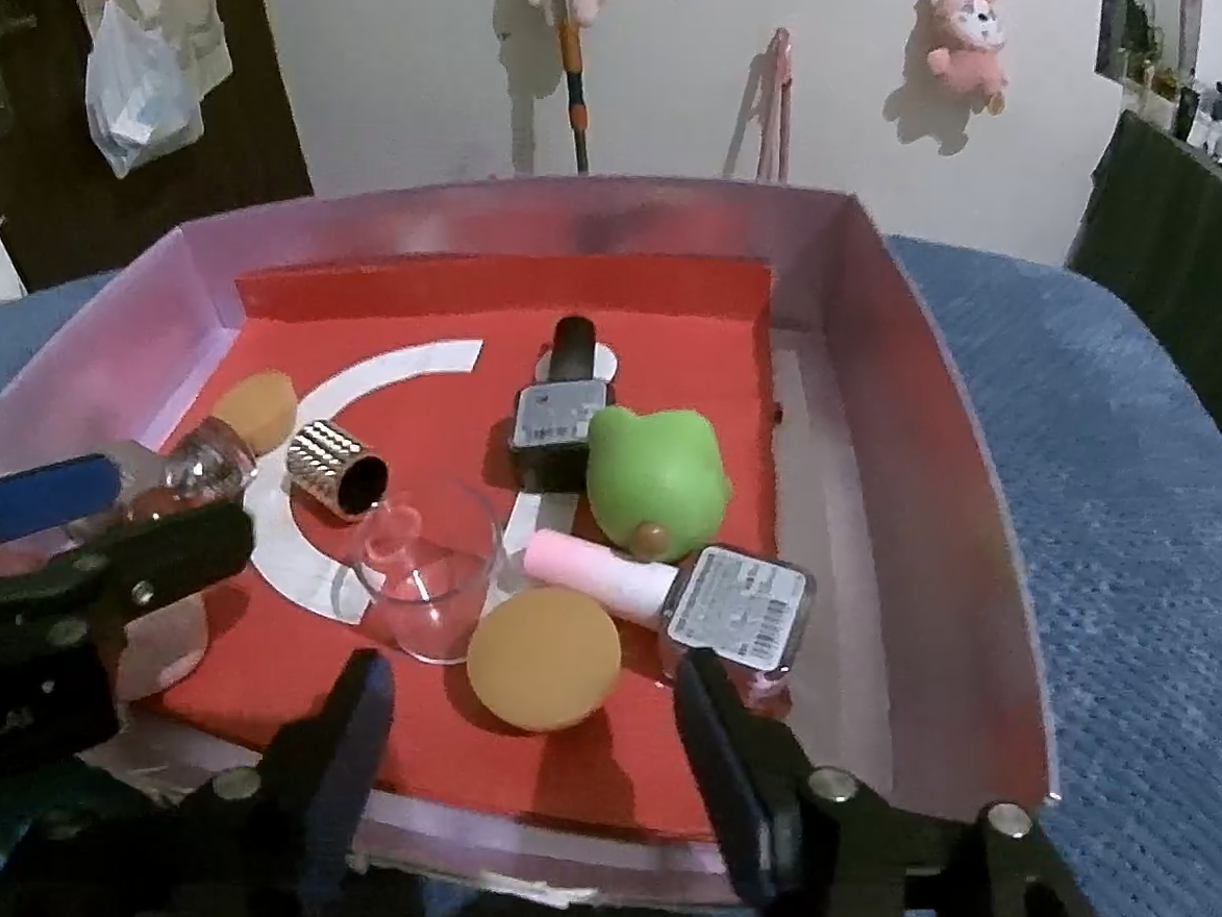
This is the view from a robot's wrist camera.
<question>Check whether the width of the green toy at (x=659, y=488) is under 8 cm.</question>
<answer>Yep</answer>
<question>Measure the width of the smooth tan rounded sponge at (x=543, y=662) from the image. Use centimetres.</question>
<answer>~3.7 cm</answer>
